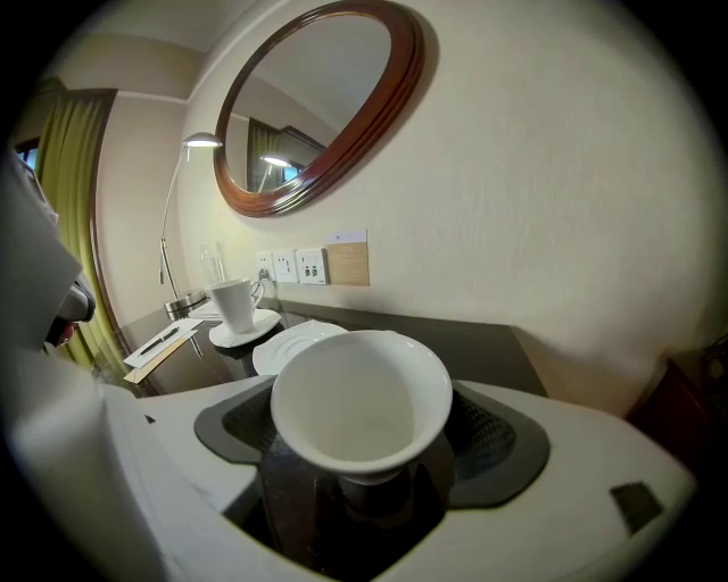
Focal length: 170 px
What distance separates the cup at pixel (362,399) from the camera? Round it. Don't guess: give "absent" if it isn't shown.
roughly 0.09 m
